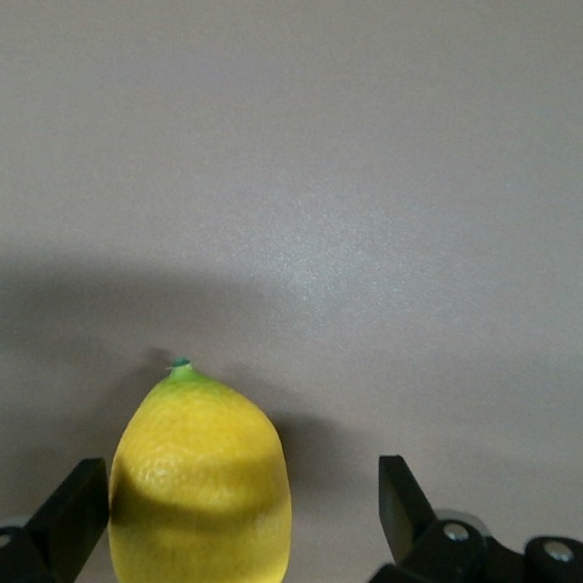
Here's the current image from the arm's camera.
can u tell if the lemon is left or right of gripper
Return JSON.
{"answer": "left"}

